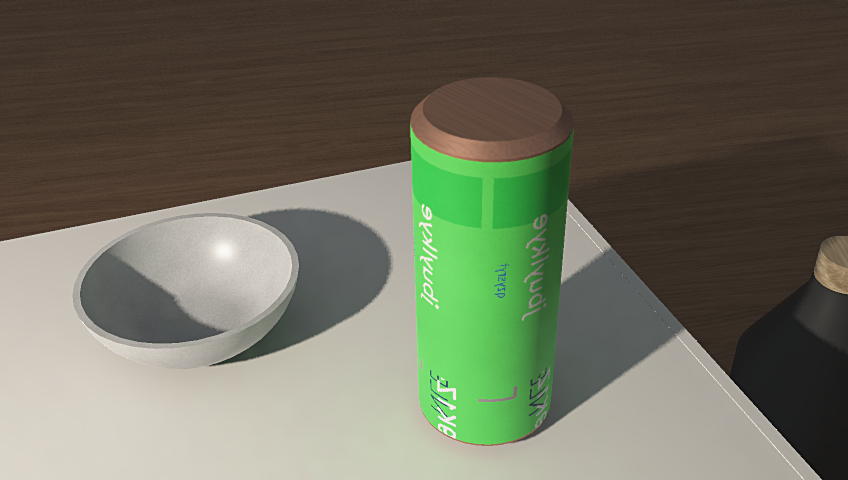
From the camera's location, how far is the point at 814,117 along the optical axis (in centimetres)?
125.0

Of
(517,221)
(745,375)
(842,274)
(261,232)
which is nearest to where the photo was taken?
(517,221)

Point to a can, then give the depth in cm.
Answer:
[488,254], 30.2 cm

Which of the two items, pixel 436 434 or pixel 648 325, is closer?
pixel 436 434

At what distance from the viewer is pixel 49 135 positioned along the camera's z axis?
49.18 inches

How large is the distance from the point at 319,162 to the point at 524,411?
0.862 m

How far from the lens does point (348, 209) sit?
0.497m

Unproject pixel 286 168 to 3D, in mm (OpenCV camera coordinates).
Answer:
(-173, -90, 1167)

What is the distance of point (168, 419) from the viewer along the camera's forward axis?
37.4 centimetres

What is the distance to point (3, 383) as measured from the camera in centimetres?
39.3

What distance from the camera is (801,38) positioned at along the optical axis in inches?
57.62

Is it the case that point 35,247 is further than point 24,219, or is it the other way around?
point 24,219

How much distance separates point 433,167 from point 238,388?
151mm

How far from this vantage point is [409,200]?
0.503m

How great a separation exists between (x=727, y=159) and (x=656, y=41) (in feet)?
1.206

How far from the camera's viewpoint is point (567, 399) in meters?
0.379

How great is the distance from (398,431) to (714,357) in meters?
0.578

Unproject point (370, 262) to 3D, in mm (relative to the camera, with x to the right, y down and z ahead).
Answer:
(-26, 11, 458)
